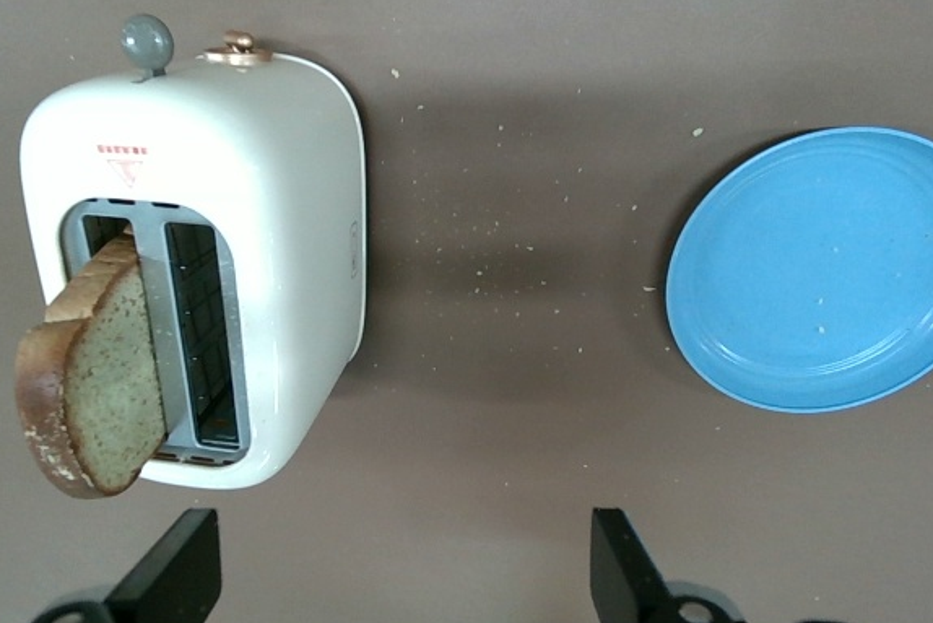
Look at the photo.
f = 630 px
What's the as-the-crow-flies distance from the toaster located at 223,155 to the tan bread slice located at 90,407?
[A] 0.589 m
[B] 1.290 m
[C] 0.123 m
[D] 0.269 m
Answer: C
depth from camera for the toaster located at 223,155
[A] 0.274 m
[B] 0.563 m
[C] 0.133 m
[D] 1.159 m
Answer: A
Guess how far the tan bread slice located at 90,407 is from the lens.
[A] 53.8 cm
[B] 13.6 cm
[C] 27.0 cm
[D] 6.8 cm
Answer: C
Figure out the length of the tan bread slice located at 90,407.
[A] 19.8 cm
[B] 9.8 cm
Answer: B
